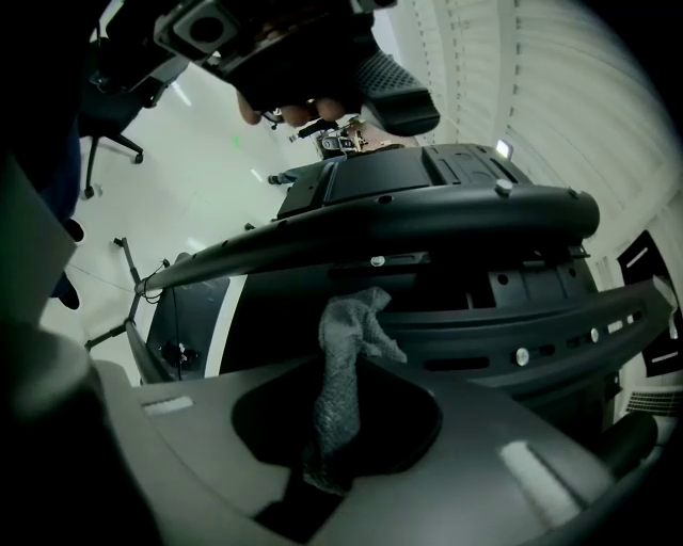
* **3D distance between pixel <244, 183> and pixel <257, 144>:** 0.65 m.
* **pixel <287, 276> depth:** 0.25 m.
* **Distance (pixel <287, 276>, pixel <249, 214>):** 1.58 m.
